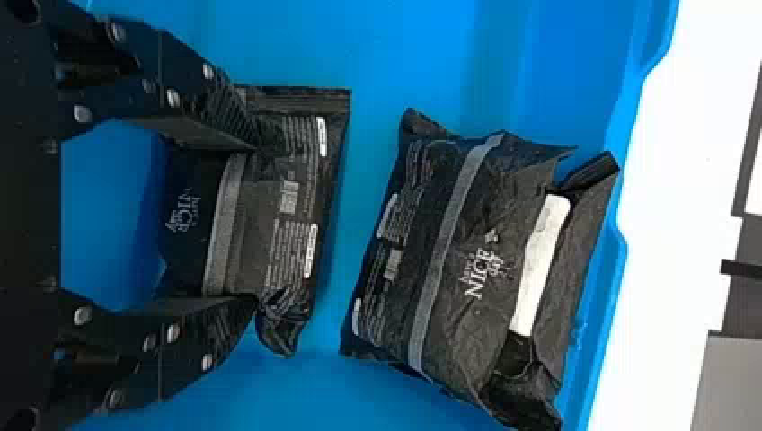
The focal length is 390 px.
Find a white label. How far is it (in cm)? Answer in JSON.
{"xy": [556, 209], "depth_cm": 16.8}
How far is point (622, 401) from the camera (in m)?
0.272
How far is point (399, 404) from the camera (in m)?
0.191
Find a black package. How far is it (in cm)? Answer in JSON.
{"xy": [469, 290], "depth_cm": 16.4}
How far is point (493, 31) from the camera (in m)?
0.224
